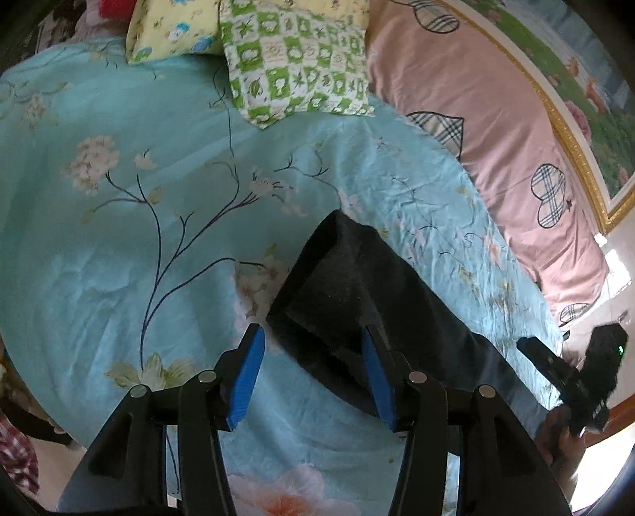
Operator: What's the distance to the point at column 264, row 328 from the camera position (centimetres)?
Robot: 15.5 centimetres
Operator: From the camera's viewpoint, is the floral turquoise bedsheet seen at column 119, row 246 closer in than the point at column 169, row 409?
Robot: nope
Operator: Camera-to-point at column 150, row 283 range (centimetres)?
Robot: 12.8 centimetres
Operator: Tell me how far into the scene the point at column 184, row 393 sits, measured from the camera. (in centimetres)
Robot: 6.3 centimetres
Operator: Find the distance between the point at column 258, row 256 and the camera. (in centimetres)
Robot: 17.9 centimetres
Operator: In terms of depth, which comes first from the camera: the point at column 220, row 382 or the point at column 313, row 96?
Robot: the point at column 220, row 382
